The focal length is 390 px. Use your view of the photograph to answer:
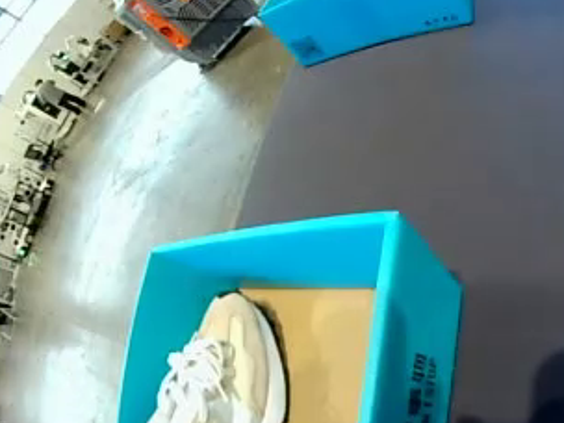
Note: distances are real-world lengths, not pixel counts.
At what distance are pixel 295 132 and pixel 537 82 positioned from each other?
13.66 inches

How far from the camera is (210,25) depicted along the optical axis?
10.191 ft

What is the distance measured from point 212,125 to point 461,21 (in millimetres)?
2353

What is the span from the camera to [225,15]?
3133mm

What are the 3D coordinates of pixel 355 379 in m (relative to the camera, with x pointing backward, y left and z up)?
(-0.342, -0.066, -0.158)

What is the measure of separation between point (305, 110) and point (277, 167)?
0.357 ft

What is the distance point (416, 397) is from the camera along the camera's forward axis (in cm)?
23.0

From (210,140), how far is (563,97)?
242.4 centimetres

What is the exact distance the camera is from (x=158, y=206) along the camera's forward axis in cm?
268.5

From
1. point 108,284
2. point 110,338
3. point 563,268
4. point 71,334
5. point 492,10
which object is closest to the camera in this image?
point 563,268

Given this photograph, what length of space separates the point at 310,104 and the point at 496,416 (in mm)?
510

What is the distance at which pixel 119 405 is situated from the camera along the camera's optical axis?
1.165 feet

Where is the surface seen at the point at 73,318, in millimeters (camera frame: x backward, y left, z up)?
(-3127, 1950, -789)

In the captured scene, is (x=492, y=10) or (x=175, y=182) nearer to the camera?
(x=492, y=10)

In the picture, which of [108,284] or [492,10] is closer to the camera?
[492,10]

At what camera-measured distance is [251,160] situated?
214.8cm

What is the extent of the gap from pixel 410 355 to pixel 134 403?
30.2 cm

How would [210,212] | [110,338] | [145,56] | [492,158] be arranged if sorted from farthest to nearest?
[145,56] > [110,338] > [210,212] > [492,158]

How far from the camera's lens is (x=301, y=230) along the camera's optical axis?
0.288 m

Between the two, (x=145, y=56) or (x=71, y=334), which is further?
(x=145, y=56)

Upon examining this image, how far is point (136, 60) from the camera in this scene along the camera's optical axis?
6143 millimetres

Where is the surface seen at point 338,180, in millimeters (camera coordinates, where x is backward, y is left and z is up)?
(-487, -69, 38)

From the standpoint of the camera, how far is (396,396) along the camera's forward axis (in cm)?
20.9
